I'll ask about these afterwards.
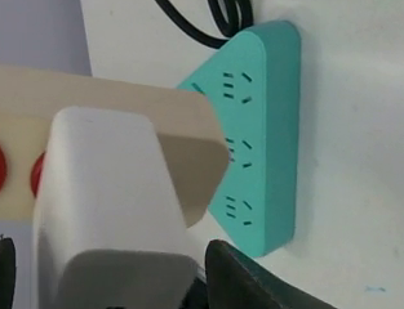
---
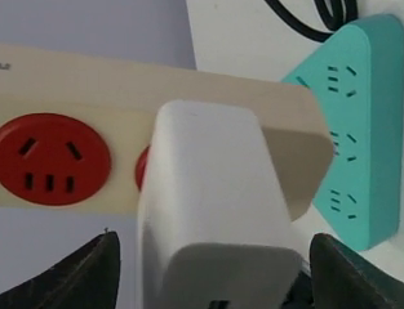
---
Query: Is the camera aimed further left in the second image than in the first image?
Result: Yes.
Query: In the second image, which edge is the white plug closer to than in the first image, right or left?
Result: Right.
